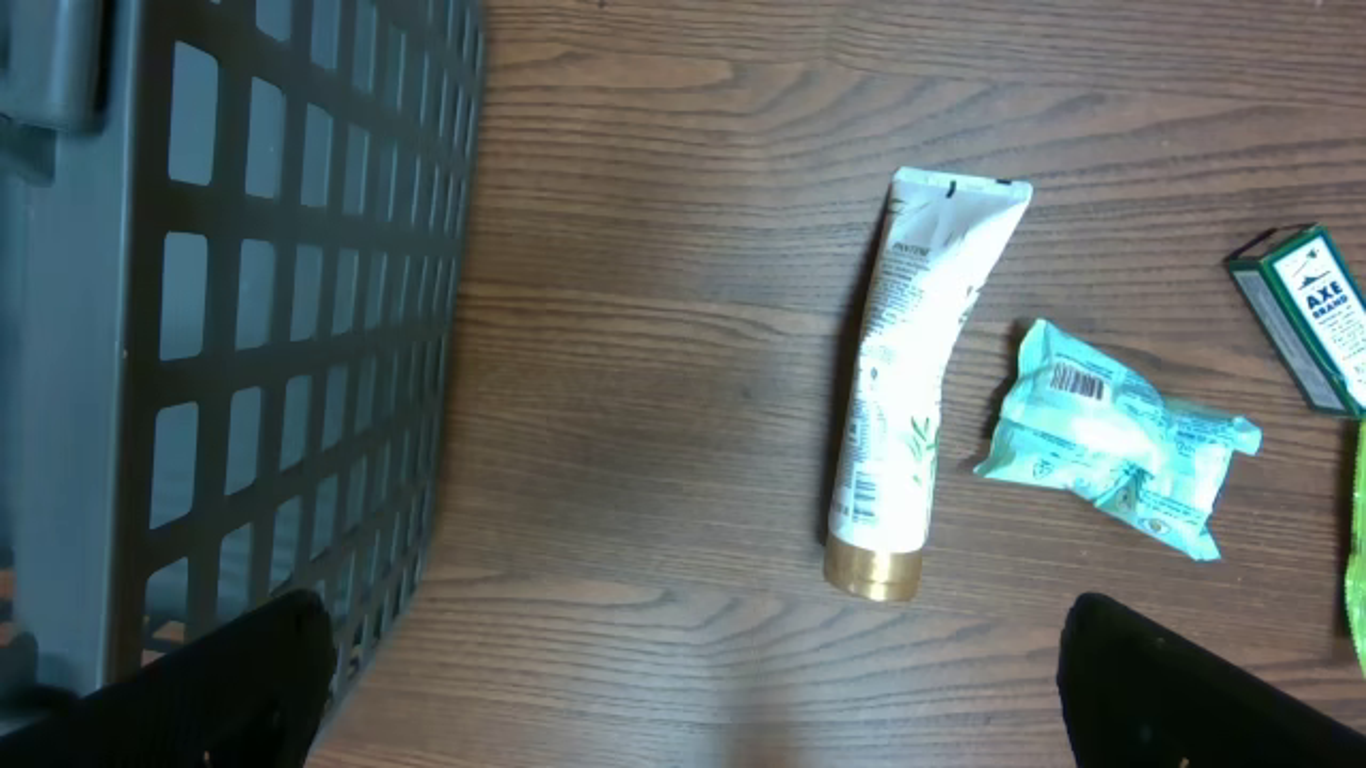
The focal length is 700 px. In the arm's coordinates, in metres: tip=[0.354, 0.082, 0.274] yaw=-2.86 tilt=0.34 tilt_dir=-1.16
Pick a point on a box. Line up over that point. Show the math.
Box: at (1292, 276)
Spot straight below the gripper: (708, 389)
Error right in the picture ≈ 0.275 m
Error up in the picture ≈ 0.063 m
Picture right, in the arm's axes = (cos(yaw), sin(yaw)) = (cos(-2.86), sin(-2.86)) = (-0.961, -0.278)
Picture up, in the arm's axes = (-sin(yaw), cos(yaw)) = (0.278, -0.961)
Move = error right × picture right + error up × picture up = 0.275 × (-0.961, -0.278) + 0.063 × (0.278, -0.961) = (-0.247, -0.137) m
Goal = tip + move = (0.354, 0.082) + (-0.247, -0.137) = (0.107, -0.055) m
Distance to move = √((-0.247)² + (-0.137)²) = 0.282 m
Lined up before the move (within 0.02 m)? 0.282 ≥ 0.02, so no
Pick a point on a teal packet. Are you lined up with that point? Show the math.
Teal packet: at (1117, 444)
Spot straight below the gripper: (708, 389)
Error right in the picture ≈ 0.193 m
Error up in the picture ≈ -0.017 m
Picture right, in the arm's axes = (cos(yaw), sin(yaw)) = (cos(-2.86), sin(-2.86)) = (-0.961, -0.278)
Picture up, in the arm's axes = (-sin(yaw), cos(yaw)) = (0.278, -0.961)
Move = error right × picture right + error up × picture up = 0.193 × (-0.961, -0.278) + (-0.017) × (0.278, -0.961) = (-0.190, -0.037) m
Goal = tip + move = (0.354, 0.082) + (-0.190, -0.037) = (0.164, 0.045) m
Distance to move = √((-0.190)² + (-0.037)²) = 0.194 m
Lined up (within 0.02 m)? 0.194 ≥ 0.02, so no
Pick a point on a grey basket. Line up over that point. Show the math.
Grey basket: at (235, 212)
Spot straight below the gripper: (708, 389)
Error right in the picture ≈ -0.100 m
Error up in the picture ≈ 0.064 m
Picture right, in the arm's axes = (cos(yaw), sin(yaw)) = (cos(-2.86), sin(-2.86)) = (-0.961, -0.278)
Picture up, in the arm's axes = (-sin(yaw), cos(yaw)) = (0.278, -0.961)
Move = error right × picture right + error up × picture up = -0.100 × (-0.961, -0.278) + 0.064 × (0.278, -0.961) = (0.114, -0.034) m
Goal = tip + move = (0.354, 0.082) + (0.114, -0.034) = (0.468, 0.048) m
Distance to move = √(0.114² + (-0.034)²) = 0.119 m
Lined up before the move (within 0.02 m)? 0.119 ≥ 0.02, so no
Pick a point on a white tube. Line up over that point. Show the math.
White tube: at (955, 214)
Spot straight below the gripper: (708, 389)
Error right in the picture ≈ 0.111 m
Error up in the picture ≈ 0.088 m
Picture right, in the arm's axes = (cos(yaw), sin(yaw)) = (cos(-2.86), sin(-2.86)) = (-0.961, -0.278)
Picture up, in the arm's axes = (-sin(yaw), cos(yaw)) = (0.278, -0.961)
Move = error right × picture right + error up × picture up = 0.111 × (-0.961, -0.278) + 0.088 × (0.278, -0.961) = (-0.082, -0.115) m
Goal = tip + move = (0.354, 0.082) + (-0.082, -0.115) = (0.272, -0.033) m
Distance to move = √((-0.082)² + (-0.115)²) = 0.141 m
Lined up before the move (within 0.02 m)? 0.141 ≥ 0.02, so no
